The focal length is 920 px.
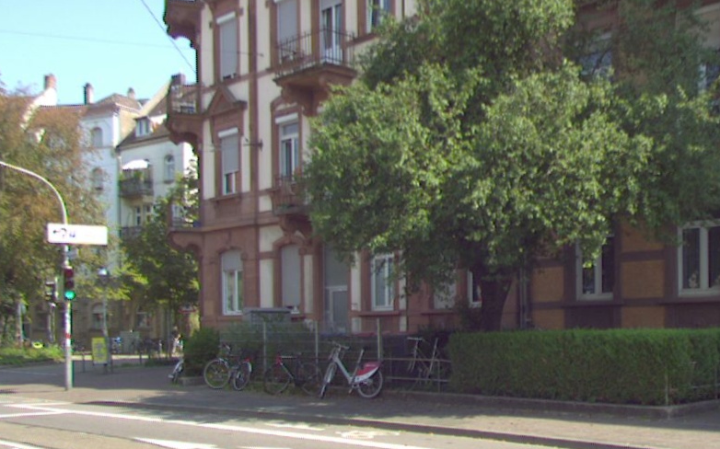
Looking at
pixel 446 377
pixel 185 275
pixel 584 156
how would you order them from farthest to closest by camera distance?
pixel 185 275 → pixel 446 377 → pixel 584 156

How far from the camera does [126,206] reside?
73.7m

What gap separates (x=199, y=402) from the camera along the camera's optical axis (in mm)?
20746

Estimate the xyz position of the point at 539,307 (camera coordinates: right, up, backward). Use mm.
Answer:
(4093, -1834, -20522)

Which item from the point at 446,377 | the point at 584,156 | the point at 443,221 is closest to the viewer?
the point at 584,156

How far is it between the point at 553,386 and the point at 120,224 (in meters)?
64.4

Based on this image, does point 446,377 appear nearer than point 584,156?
No

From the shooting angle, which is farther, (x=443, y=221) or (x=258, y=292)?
(x=258, y=292)

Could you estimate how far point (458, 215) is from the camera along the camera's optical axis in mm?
14110

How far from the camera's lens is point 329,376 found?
18117 mm

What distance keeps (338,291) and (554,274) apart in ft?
25.5

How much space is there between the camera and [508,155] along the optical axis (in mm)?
13682

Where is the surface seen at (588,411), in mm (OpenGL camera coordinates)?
(3430, -2701, -13280)

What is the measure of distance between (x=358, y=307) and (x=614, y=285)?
22.9ft

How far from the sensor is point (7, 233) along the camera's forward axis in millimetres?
42466

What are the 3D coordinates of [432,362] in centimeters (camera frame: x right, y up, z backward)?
(147, -268, -1819)

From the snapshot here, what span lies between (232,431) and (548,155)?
21.6ft

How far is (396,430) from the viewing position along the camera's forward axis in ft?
43.6

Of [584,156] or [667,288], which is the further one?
[667,288]

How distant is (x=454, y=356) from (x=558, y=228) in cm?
569

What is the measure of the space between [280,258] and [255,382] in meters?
7.56

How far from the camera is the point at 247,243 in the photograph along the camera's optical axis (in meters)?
29.1

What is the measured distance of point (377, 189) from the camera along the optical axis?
14894mm
